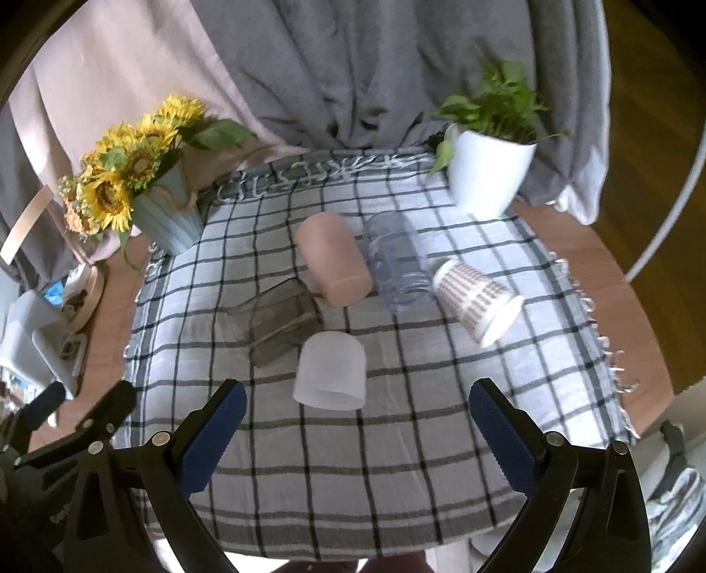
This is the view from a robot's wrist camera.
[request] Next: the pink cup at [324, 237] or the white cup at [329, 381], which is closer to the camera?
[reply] the white cup
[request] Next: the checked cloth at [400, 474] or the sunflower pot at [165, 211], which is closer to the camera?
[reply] the checked cloth
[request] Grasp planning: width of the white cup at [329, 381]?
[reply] about 6.4 cm
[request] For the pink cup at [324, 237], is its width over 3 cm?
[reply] yep
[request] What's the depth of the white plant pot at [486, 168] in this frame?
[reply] about 32.0 cm
